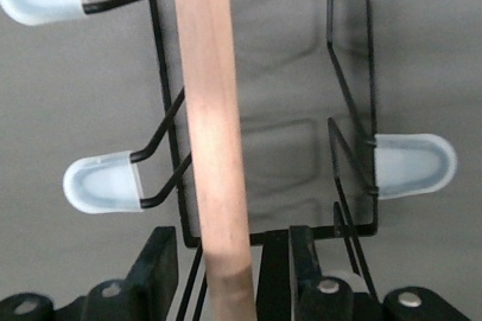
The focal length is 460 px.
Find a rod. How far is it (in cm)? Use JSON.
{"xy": [213, 82], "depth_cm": 11.2}
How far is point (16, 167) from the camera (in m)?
0.32
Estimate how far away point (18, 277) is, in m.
0.34
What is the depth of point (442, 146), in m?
0.14
